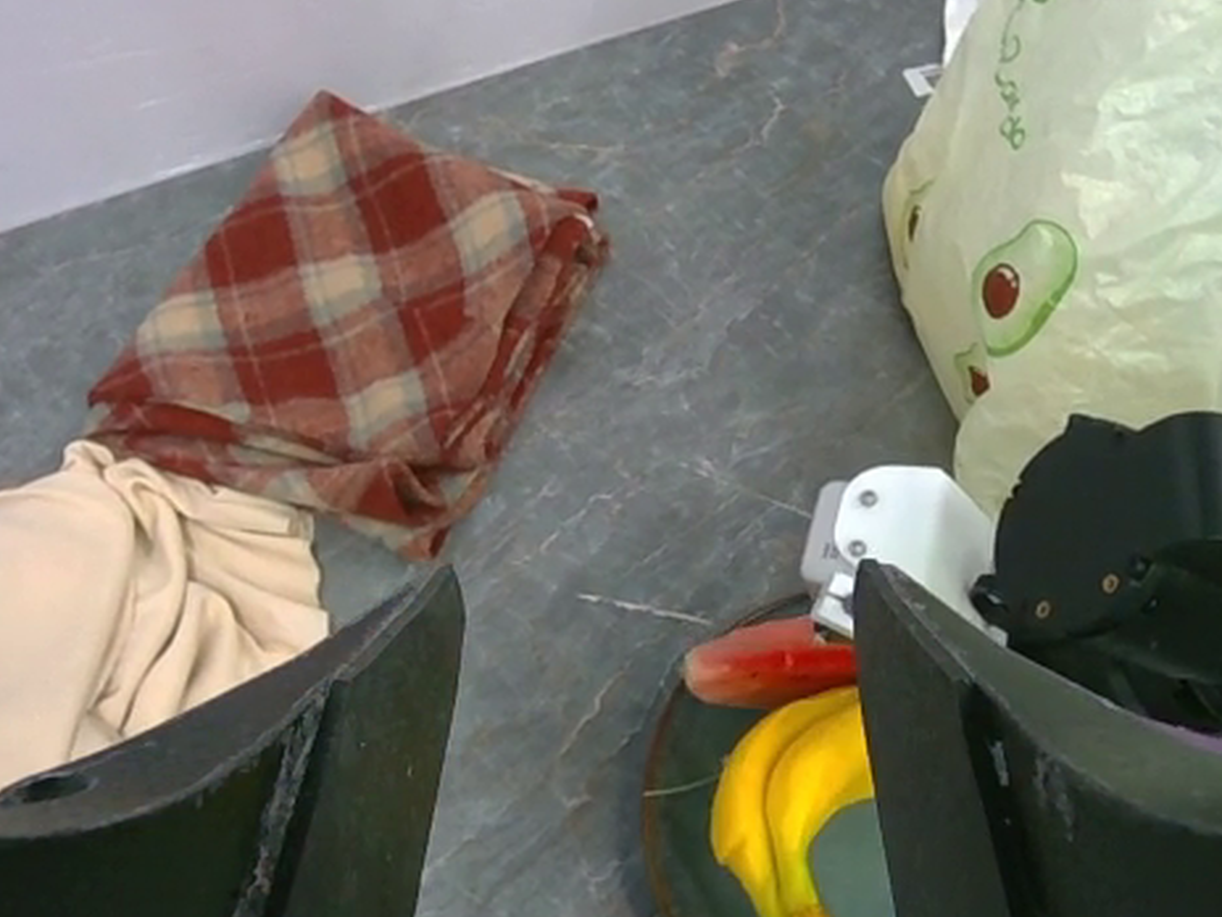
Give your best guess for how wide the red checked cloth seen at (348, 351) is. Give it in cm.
20.9cm.
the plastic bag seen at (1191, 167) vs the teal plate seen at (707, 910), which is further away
The teal plate.
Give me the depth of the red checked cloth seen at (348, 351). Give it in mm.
565mm.
